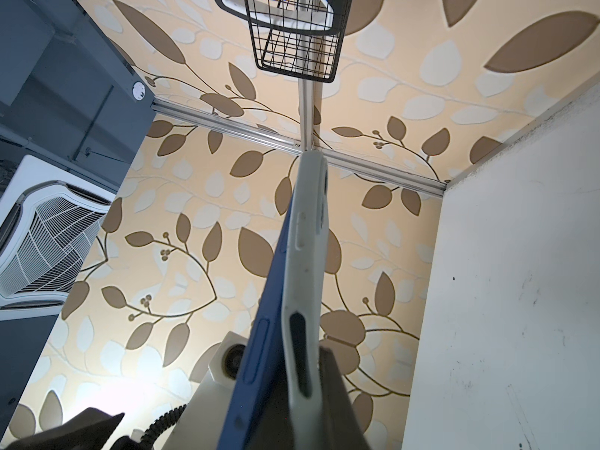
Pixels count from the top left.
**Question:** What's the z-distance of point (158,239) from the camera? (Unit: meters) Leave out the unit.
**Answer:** 0.75

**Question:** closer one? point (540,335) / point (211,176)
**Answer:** point (540,335)

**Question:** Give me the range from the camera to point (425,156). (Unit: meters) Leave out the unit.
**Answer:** 0.64

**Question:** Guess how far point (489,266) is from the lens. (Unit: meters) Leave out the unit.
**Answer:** 0.43

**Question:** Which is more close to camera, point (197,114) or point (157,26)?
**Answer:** point (157,26)

